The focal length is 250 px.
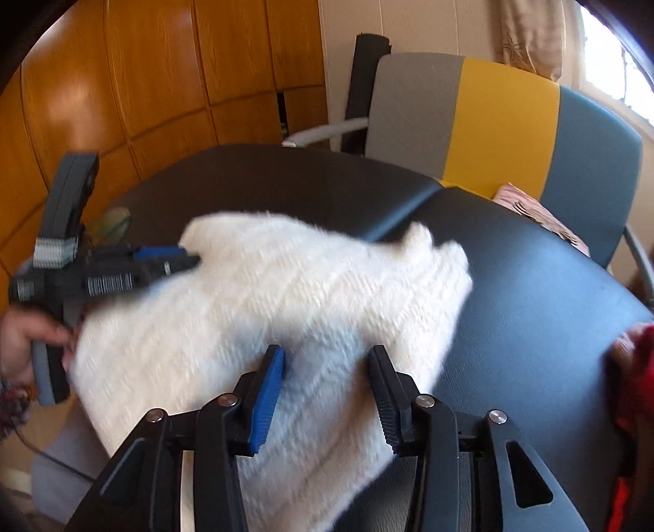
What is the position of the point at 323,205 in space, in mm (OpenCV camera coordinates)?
(-3, -95, 285)

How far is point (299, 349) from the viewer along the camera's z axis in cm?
12.9

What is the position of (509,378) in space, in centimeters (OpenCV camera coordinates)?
(12.0, 6.0, 12.4)

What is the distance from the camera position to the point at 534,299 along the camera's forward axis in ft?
0.537

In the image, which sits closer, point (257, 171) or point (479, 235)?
point (479, 235)

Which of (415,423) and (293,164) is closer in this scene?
(415,423)

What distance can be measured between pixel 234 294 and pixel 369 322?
86 mm

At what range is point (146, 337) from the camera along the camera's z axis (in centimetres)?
13.8

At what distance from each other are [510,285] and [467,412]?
125 mm

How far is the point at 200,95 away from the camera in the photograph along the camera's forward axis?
0.765 metres

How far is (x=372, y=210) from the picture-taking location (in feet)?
0.879

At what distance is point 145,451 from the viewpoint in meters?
0.047

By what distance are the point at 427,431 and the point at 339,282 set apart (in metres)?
0.105

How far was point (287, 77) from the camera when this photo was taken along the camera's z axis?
38.80 inches

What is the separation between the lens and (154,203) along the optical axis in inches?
14.86

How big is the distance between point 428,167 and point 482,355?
771 mm

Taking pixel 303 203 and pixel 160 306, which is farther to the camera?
pixel 303 203

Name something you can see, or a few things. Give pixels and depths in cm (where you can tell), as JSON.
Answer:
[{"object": "cream knitted sweater", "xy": [278, 311], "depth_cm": 14.3}, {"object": "red garment", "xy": [638, 368]}]
